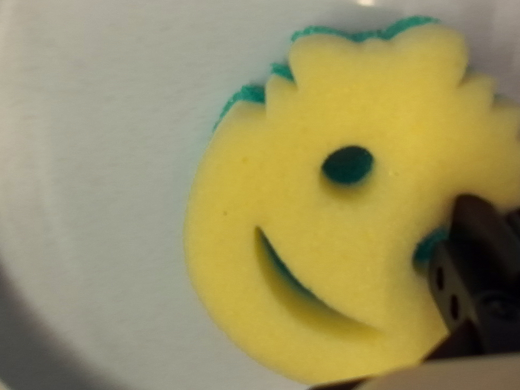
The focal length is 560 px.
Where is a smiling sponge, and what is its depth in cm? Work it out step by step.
Position in the image: (375, 131)
Edges: (248, 353), (458, 33)
Size in the image = sqrt((458 - 248)^2 + (353 - 33)^2) = 383 px
True size ≈ 10.3 cm
Depth = focal length * true size / size in the image = 560 * 10.3 / 383 = 15.1 cm
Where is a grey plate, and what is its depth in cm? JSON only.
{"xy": [57, 69], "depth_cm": 16.4}
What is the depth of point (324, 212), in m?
0.152
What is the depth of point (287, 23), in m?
0.165
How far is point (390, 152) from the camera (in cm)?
14.5
